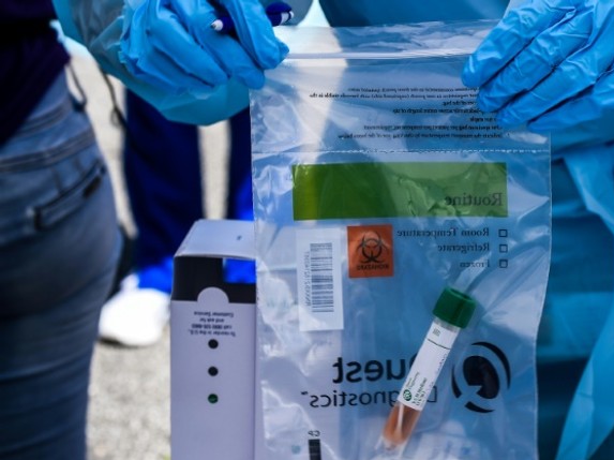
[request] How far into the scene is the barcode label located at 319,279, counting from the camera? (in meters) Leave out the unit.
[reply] 0.878
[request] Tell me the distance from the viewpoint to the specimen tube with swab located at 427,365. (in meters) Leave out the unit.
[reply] 0.865
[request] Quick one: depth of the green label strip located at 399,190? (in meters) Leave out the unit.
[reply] 0.882
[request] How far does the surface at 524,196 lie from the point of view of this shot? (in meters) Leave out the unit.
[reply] 0.893
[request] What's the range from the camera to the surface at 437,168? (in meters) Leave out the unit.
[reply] 0.885
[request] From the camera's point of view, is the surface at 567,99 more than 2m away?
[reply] Nope
